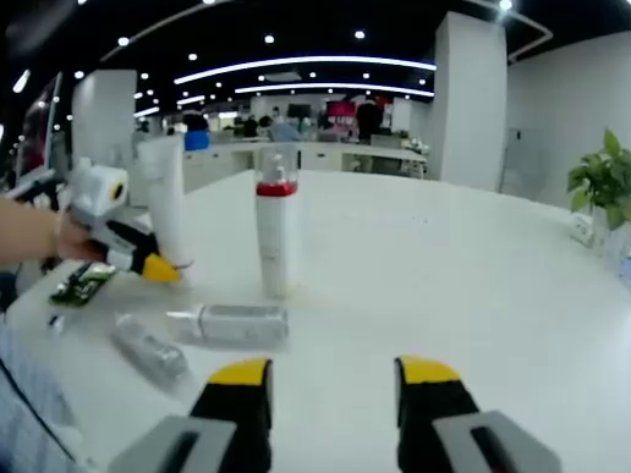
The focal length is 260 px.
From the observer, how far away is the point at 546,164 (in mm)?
1881

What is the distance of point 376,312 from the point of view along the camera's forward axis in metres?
0.274

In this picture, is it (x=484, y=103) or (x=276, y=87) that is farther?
(x=276, y=87)

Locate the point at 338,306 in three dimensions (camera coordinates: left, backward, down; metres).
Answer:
(-0.026, -0.287, 0.080)

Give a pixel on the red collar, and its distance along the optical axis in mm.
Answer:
(276, 188), 240 mm

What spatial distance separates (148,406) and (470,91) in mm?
3068

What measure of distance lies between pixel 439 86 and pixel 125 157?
4304 mm

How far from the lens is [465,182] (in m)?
2.367

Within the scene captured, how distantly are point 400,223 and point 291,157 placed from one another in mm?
376

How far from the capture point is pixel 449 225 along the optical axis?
539 mm

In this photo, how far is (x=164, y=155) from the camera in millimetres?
228

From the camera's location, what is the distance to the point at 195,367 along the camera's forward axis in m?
0.195

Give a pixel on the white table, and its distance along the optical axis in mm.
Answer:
[479, 311], 261 mm

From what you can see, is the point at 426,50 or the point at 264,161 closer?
the point at 264,161

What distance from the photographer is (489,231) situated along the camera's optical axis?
1.674 ft

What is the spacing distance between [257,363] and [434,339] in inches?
7.95

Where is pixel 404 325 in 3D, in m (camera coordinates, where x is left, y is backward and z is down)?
(-0.094, -0.251, 0.096)

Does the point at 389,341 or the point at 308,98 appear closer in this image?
the point at 389,341

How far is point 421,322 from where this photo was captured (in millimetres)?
254
